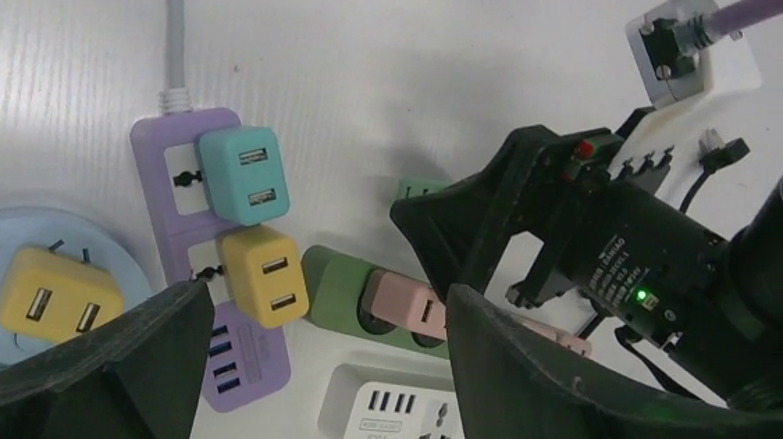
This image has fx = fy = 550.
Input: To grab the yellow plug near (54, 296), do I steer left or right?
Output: left
